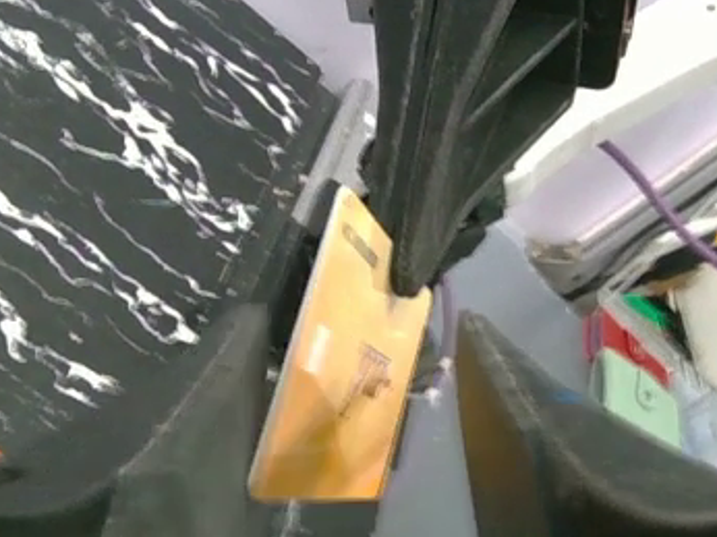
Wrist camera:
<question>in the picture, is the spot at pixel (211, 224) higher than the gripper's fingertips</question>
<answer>Yes.</answer>
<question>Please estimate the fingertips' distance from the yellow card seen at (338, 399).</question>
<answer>Around 22mm.</answer>
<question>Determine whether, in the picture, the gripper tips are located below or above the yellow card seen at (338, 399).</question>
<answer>Above.</answer>
